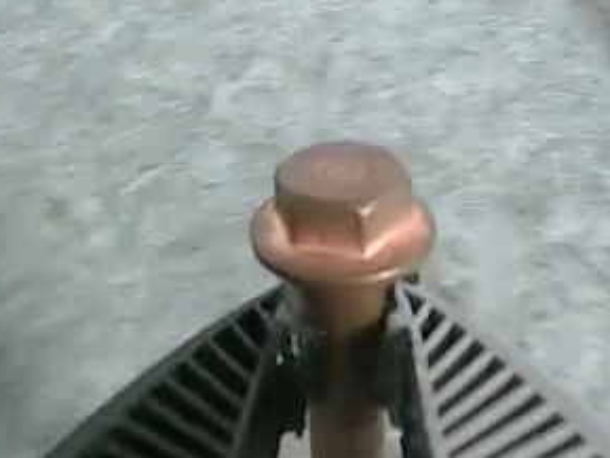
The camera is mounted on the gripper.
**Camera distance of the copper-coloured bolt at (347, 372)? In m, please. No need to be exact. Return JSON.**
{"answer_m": 0.12}

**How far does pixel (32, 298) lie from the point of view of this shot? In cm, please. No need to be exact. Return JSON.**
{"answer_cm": 21}

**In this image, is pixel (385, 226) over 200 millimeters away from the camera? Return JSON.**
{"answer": false}

